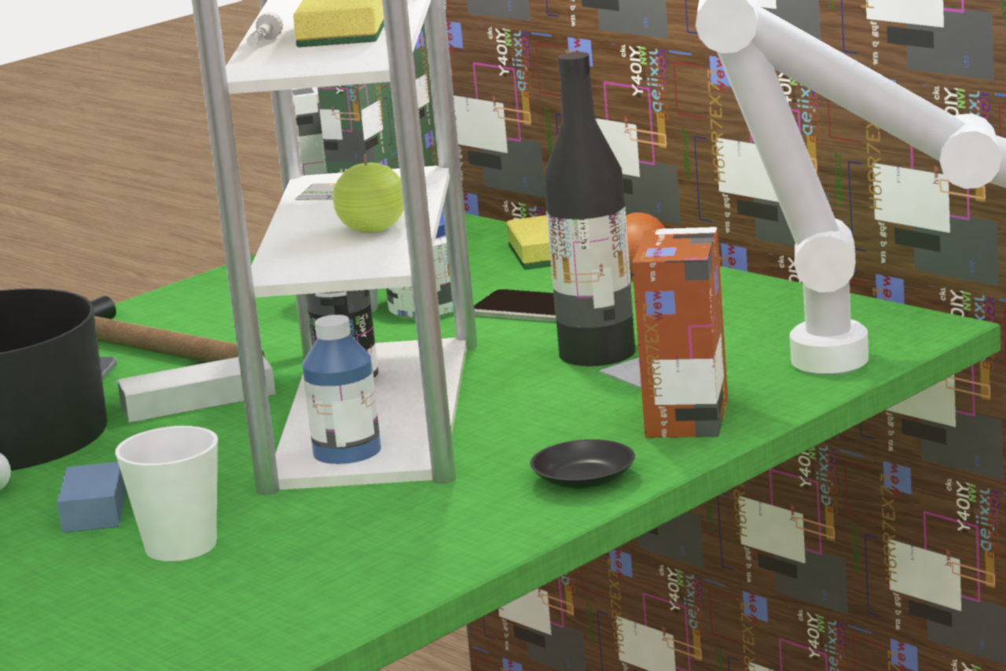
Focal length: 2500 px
The bottle located at x=340, y=395 is at a depth of 7.2 feet.
Depth comparison of the point at x=771, y=271 and the bowl located at x=582, y=463: the farther is the point at x=771, y=271.
The box located at x=91, y=497 is at a depth of 7.1 feet.
Between the point at x=266, y=298 and the point at x=214, y=441, the one that lies farther from the camera is the point at x=266, y=298.
The segment joining the bowl located at x=582, y=463 and the box located at x=91, y=497 has a length of 1.4 feet.
